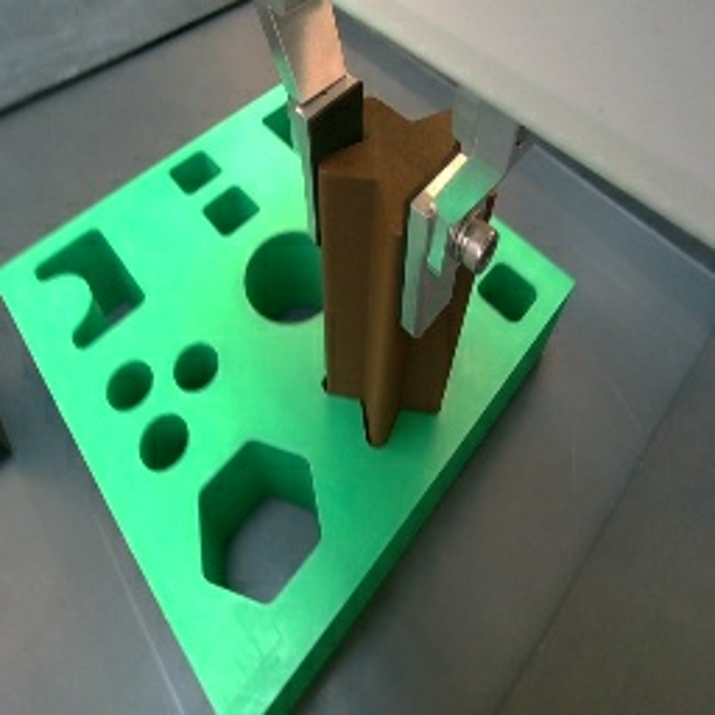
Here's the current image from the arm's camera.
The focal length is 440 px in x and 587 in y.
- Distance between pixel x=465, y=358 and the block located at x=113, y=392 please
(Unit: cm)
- 17.7 cm.
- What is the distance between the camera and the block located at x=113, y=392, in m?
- 0.216 m.
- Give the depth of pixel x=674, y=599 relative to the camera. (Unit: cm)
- 21.0 cm.
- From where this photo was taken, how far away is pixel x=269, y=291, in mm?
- 280 mm.
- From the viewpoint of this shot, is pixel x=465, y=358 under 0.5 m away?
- Yes.
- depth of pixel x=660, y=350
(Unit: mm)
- 286 mm.
